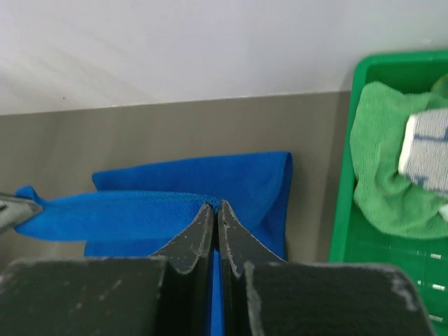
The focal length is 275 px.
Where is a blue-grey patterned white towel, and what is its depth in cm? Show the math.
Position in the image: (426, 150)
Endpoints: (423, 111), (423, 187)
Span in the image = 187 - 111 = 76 px
Actual span ≈ 6.0 cm
Depth = focal length * actual span / span in the image = 275 * 6.0 / 76 = 21.7 cm
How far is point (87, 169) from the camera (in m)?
0.456
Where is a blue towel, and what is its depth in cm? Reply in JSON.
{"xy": [231, 176], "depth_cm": 31.3}
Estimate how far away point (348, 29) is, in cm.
24.7
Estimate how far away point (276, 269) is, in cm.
3.3
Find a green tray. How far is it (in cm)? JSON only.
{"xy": [346, 210], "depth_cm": 22.8}
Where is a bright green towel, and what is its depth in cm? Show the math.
Position in the image: (385, 176)
Endpoints: (398, 91), (398, 236)
Span in the image = 236 - 91 = 145 px
Actual span ≈ 12.6 cm
Depth = focal length * actual span / span in the image = 275 * 12.6 / 145 = 23.9 cm
